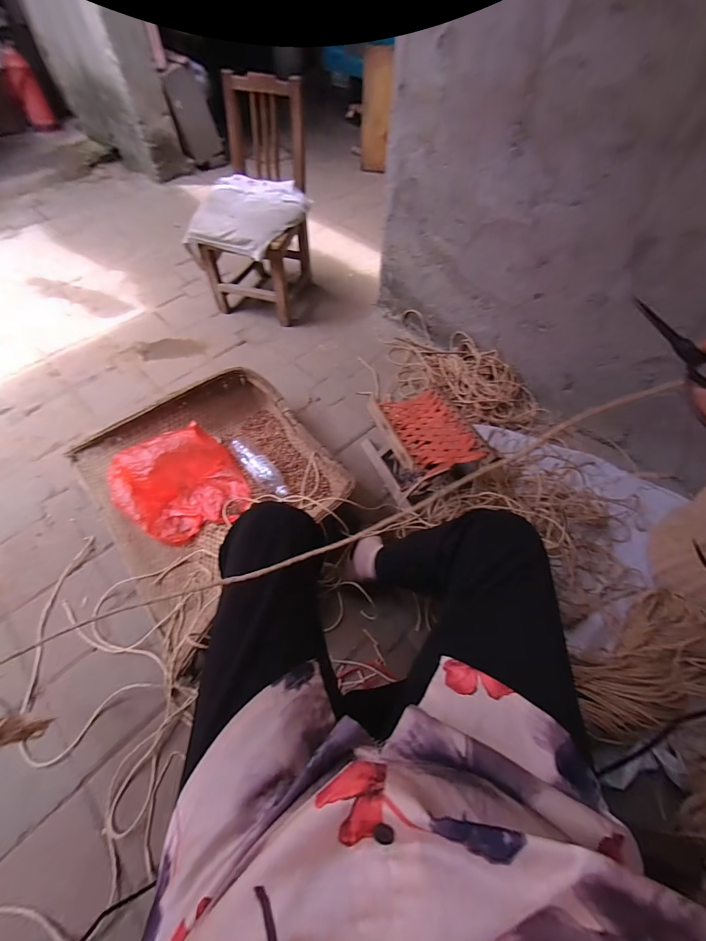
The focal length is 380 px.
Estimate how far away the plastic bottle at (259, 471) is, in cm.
102.1
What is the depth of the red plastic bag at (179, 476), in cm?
96.0
